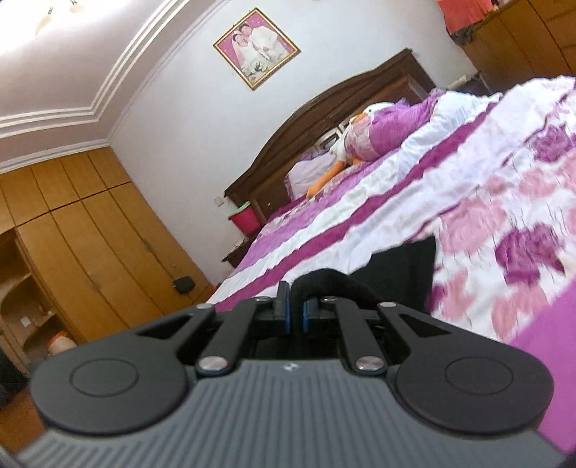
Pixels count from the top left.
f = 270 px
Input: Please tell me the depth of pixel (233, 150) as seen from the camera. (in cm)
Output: It's roughly 244.2 centimetres from the lens.
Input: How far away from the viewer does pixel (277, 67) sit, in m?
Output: It's about 2.099 metres away.
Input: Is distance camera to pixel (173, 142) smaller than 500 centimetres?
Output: yes
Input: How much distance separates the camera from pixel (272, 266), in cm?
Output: It's 96.6 centimetres away.
